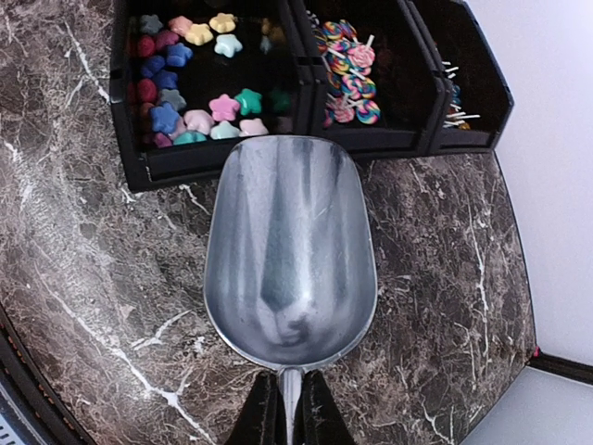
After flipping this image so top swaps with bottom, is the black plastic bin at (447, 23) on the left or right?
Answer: right
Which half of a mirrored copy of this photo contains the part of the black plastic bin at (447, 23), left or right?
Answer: left
